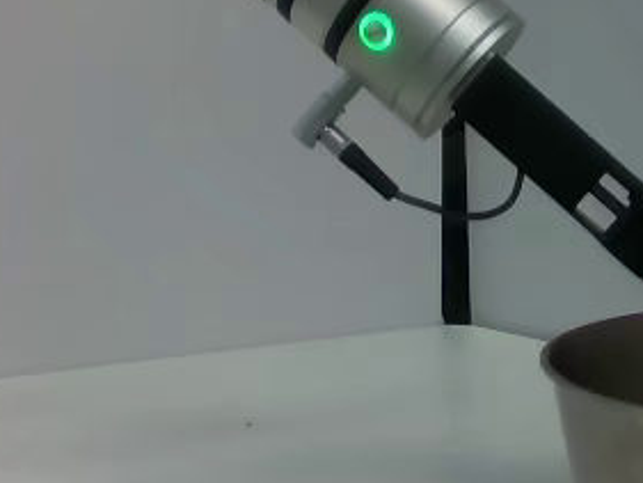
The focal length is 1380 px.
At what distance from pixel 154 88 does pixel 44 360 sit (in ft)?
0.627

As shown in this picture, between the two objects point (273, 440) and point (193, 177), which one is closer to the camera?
point (273, 440)

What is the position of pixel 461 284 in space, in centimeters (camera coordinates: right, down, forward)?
(10.8, 3.4, 107.4)

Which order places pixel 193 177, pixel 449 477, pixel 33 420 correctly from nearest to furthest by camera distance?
pixel 449 477, pixel 33 420, pixel 193 177

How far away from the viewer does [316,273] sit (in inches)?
39.83

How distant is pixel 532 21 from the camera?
3.145 feet

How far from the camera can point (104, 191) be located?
3.032ft

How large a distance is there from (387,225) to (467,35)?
0.571 meters

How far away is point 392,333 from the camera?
3.423ft

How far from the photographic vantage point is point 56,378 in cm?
90.2

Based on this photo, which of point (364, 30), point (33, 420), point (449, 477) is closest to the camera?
point (364, 30)

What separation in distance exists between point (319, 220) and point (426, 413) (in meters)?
0.257

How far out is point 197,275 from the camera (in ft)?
3.165

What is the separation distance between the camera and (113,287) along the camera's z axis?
935 mm

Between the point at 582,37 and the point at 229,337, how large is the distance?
12.63 inches

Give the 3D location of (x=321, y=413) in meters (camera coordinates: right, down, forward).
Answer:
(0.000, 0.098, 0.791)

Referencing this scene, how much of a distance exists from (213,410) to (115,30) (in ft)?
0.878

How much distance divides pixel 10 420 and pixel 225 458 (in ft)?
0.518

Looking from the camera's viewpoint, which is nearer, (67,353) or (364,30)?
(364,30)

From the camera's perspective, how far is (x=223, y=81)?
3.134 ft

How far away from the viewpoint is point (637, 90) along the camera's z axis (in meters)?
0.874

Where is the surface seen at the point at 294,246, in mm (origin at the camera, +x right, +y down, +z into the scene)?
(-20, 3, 1000)
